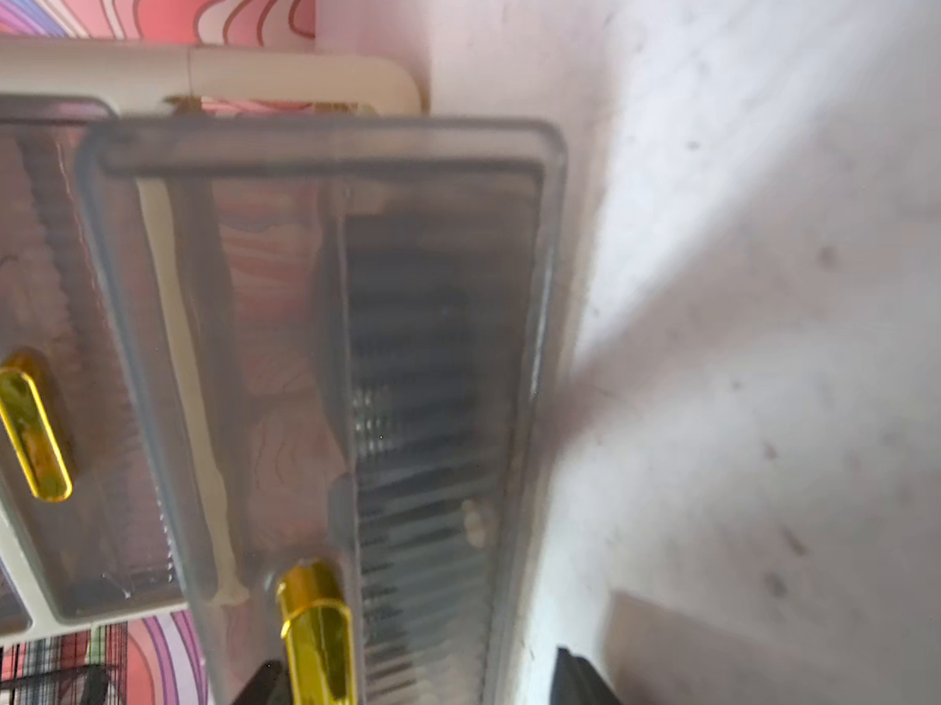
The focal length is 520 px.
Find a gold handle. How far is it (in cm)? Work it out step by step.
Location: (15, 382)
Endpoints: (10, 355), (49, 502)
Size in the image = √((49 - 10)² + (502 - 355)²) = 152 px
True size ≈ 5.4 cm
Depth = focal length · true size / size in the image = 520 · 5.4 / 152 = 18.5 cm
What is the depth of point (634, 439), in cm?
9.2
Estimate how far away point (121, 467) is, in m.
0.206
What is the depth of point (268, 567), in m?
0.095
